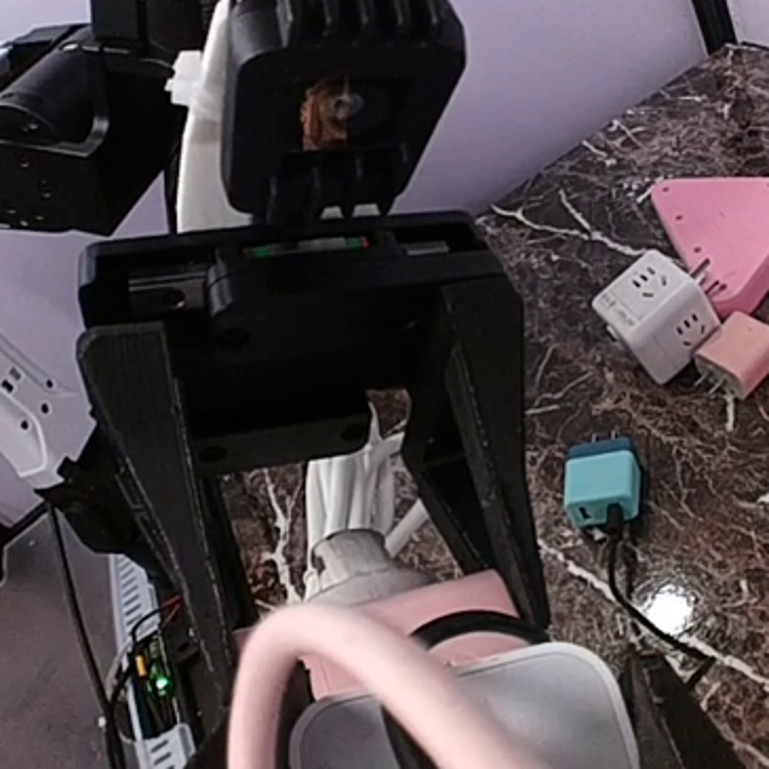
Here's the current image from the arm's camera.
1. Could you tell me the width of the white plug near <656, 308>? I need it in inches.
about 3 inches
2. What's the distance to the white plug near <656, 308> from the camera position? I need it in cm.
about 43 centimetres
